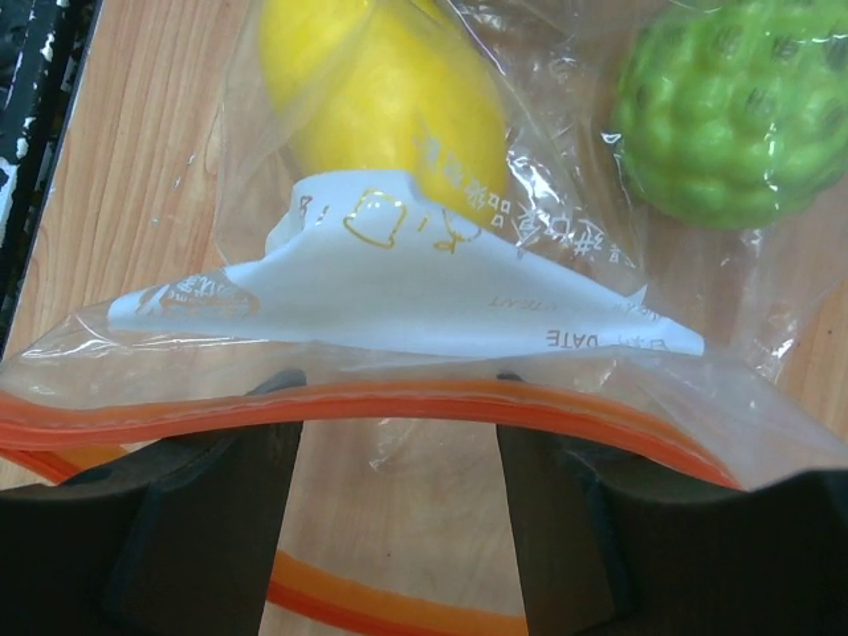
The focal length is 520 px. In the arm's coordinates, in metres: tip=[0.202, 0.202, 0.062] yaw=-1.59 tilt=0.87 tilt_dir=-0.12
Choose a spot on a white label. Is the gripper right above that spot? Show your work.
White label: at (369, 265)
Going straight down, the gripper lands at: (397, 382)
Gap right in the image ≈ -0.009 m
Gap up in the image ≈ 0.029 m
Image right, in the arm's axes = (cos(yaw), sin(yaw)) = (cos(-1.59), sin(-1.59)) = (-0.019, -1.000)
Image up, in the arm's axes = (-sin(yaw), cos(yaw)) = (1.000, -0.019)
Move = gap right × image right + gap up × image up = -0.009 × (-0.019, -1.000) + 0.029 × (1.000, -0.019) = (0.029, 0.008) m
New position = tip + move = (0.202, 0.202) + (0.029, 0.008) = (0.231, 0.210) m
Distance to move = √(0.029² + 0.008²) = 0.030 m
Lined up (within 0.02 m)? 0.030 ≥ 0.02, so no
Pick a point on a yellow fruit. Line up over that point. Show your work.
Yellow fruit: at (380, 86)
Going straight down, the gripper lands at: (397, 382)
Gap right in the image ≈ -0.005 m
Gap up in the image ≈ 0.080 m
Image right, in the arm's axes = (cos(yaw), sin(yaw)) = (cos(-1.59), sin(-1.59)) = (-0.019, -1.000)
Image up, in the arm's axes = (-sin(yaw), cos(yaw)) = (1.000, -0.019)
Move = gap right × image right + gap up × image up = -0.005 × (-0.019, -1.000) + 0.080 × (1.000, -0.019) = (0.080, 0.003) m
New position = tip + move = (0.202, 0.202) + (0.080, 0.003) = (0.282, 0.205) m
Distance to move = √(0.080² + 0.003²) = 0.080 m
Lined up before the move (within 0.02 m)? 0.080 ≥ 0.02, so no
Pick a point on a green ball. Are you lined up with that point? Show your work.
Green ball: at (729, 131)
Going straight down, the gripper lands at: (397, 382)
Gap right in the image ≈ 0.098 m
Gap up in the image ≈ 0.073 m
Image right, in the arm's axes = (cos(yaw), sin(yaw)) = (cos(-1.59), sin(-1.59)) = (-0.019, -1.000)
Image up, in the arm's axes = (-sin(yaw), cos(yaw)) = (1.000, -0.019)
Move = gap right × image right + gap up × image up = 0.098 × (-0.019, -1.000) + 0.073 × (1.000, -0.019) = (0.071, -0.099) m
New position = tip + move = (0.202, 0.202) + (0.071, -0.099) = (0.273, 0.103) m
Distance to move = √(0.071² + (-0.099)²) = 0.122 m
Lined up (within 0.02 m)? 0.122 ≥ 0.02, so no
